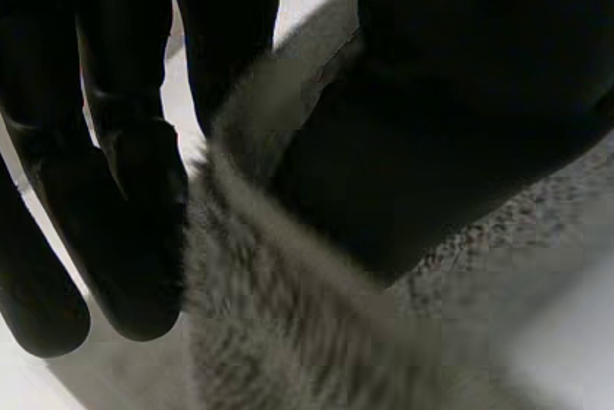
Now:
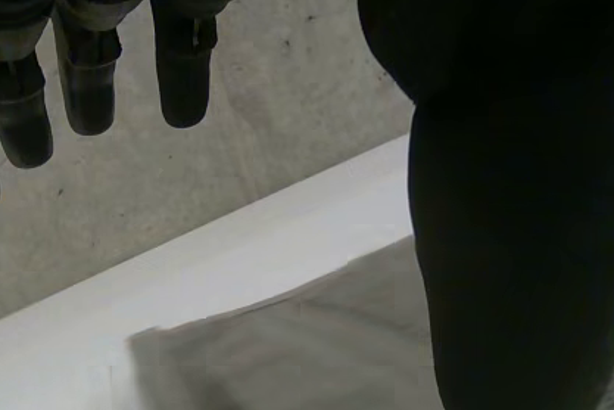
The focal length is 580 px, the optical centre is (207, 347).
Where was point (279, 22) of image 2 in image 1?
out of view
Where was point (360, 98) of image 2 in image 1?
out of view
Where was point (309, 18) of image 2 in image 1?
out of view
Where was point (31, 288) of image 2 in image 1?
out of view
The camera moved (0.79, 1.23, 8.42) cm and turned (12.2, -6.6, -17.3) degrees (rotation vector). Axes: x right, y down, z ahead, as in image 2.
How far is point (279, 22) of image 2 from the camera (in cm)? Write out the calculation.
Same point in image 1: out of view, so can't triangulate
Depth ≈ 65.3 cm
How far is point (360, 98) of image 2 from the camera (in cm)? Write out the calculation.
Same point in image 1: out of view, so can't triangulate
Depth ≈ 70.7 cm
